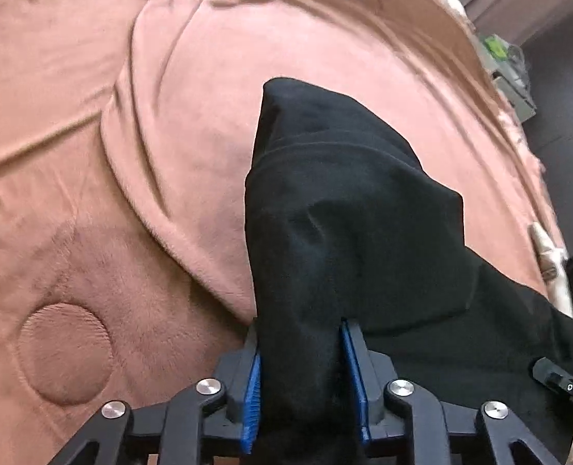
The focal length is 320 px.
What's the range from the camera to point (294, 286)? Give it in centimeters. Digits only.
9.2

Is point (350, 7) nearer the camera than the round quilted dimple at (65, 353), or is it the reverse?
round quilted dimple at (65, 353)

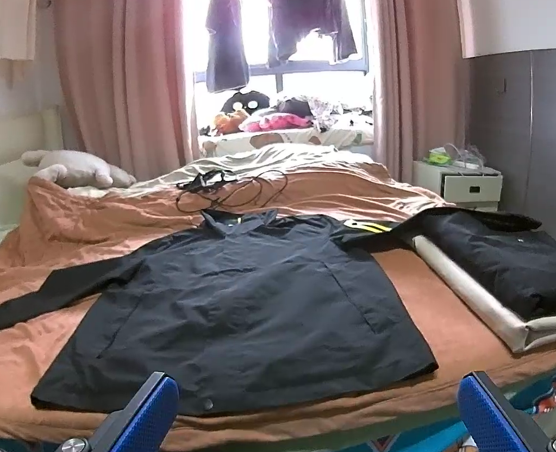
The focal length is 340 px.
What's the range from the camera to the bed at (41, 356)? Give it in centimeters. Digits only.
44.7

Is point (260, 389) nearer the camera than point (298, 60), or is it the reverse?
point (260, 389)

